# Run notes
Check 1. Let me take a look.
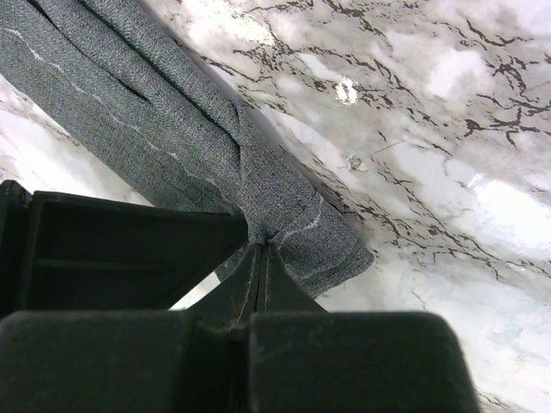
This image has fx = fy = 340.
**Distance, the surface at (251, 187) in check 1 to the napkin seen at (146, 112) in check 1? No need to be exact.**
62 millimetres

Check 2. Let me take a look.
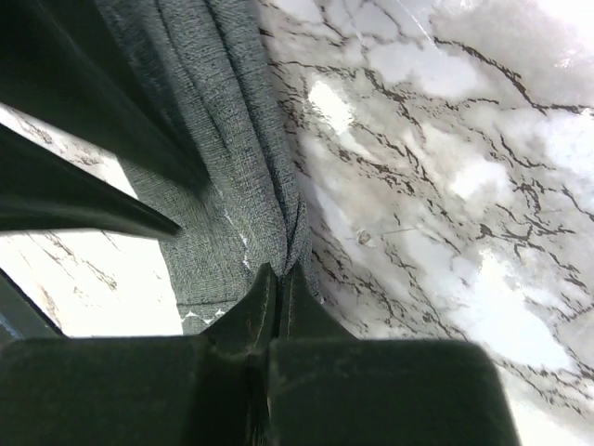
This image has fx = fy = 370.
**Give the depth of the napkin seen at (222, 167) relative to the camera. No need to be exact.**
142 millimetres

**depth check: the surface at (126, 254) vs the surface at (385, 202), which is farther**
The surface at (126, 254)

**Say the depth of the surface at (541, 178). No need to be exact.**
108 millimetres

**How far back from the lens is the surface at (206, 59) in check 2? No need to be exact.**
129 millimetres

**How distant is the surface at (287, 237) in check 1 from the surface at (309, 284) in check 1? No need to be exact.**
28 millimetres

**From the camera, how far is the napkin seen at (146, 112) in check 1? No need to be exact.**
157 millimetres

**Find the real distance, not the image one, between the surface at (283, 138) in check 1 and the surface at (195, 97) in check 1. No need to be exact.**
42 millimetres

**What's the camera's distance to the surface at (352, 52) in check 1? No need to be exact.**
116 millimetres

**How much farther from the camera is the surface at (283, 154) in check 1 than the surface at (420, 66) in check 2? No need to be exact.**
41 millimetres

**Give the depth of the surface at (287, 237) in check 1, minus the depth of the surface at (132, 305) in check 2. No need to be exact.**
-88 millimetres

